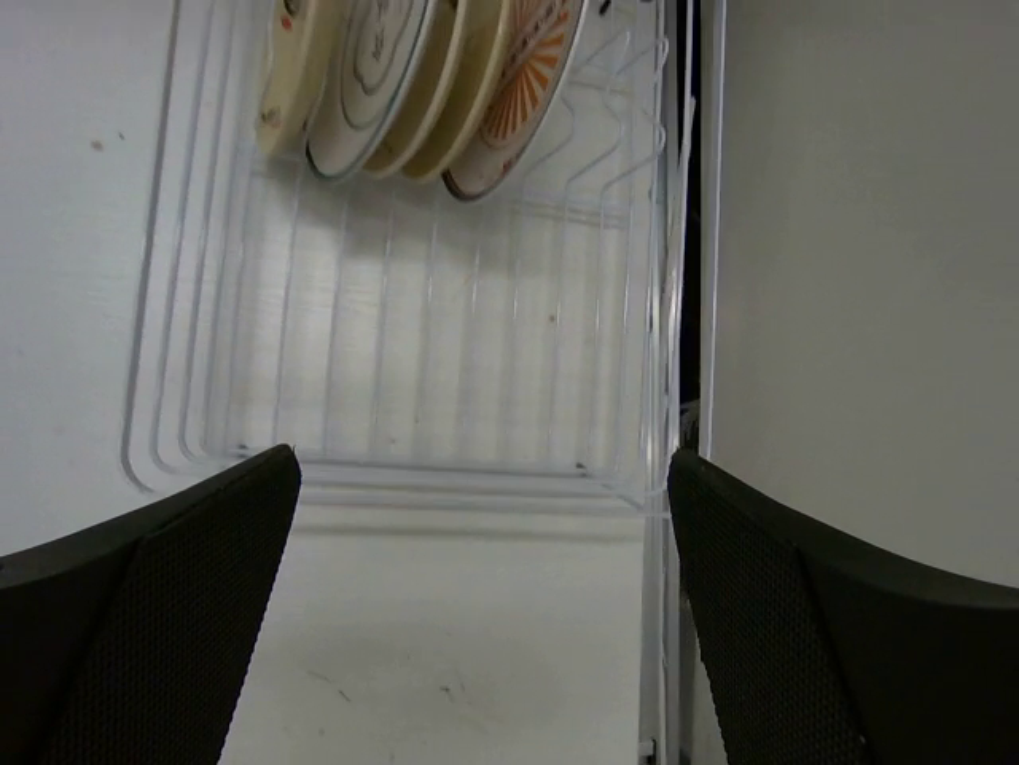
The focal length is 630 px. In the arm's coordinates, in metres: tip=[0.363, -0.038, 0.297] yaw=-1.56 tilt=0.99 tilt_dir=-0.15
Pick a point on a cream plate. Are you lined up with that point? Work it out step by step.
Cream plate: at (384, 32)
Where the gripper would land if it went straight down: (401, 447)
Offset right in the picture ~ -0.024 m
Offset up in the picture ~ 0.230 m
Picture right, in the arm's axes = (cos(yaw), sin(yaw)) = (cos(-1.56), sin(-1.56)) = (0.011, -1.000)
Picture up, in the arm's axes = (-sin(yaw), cos(yaw)) = (1.000, 0.011)
Move = offset right * picture right + offset up * picture up = -0.024 * (0.011, -1.000) + 0.230 * (1.000, 0.011) = (0.230, 0.027) m
New position = tip + move = (0.363, -0.038) + (0.230, 0.027) = (0.593, -0.011) m
Length of the move = sqrt(0.230**2 + 0.027**2) = 0.232 m
Lined up (within 0.02 m)? 0.232 >= 0.02, so no
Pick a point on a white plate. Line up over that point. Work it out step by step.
White plate: at (518, 126)
Where the gripper would land if it went straight down: (401, 447)
Offset right in the picture ~ 0.053 m
Offset up in the picture ~ 0.182 m
Picture right, in the arm's axes = (cos(yaw), sin(yaw)) = (cos(-1.56), sin(-1.56)) = (0.011, -1.000)
Picture up, in the arm's axes = (-sin(yaw), cos(yaw)) = (1.000, 0.011)
Move = offset right * picture right + offset up * picture up = 0.053 * (0.011, -1.000) + 0.182 * (1.000, 0.011) = (0.183, -0.051) m
New position = tip + move = (0.363, -0.038) + (0.183, -0.051) = (0.546, -0.089) m
Length of the move = sqrt(0.183**2 + (-0.051)**2) = 0.190 m
Lined up already (within 0.02 m)? 0.190 >= 0.02, so no
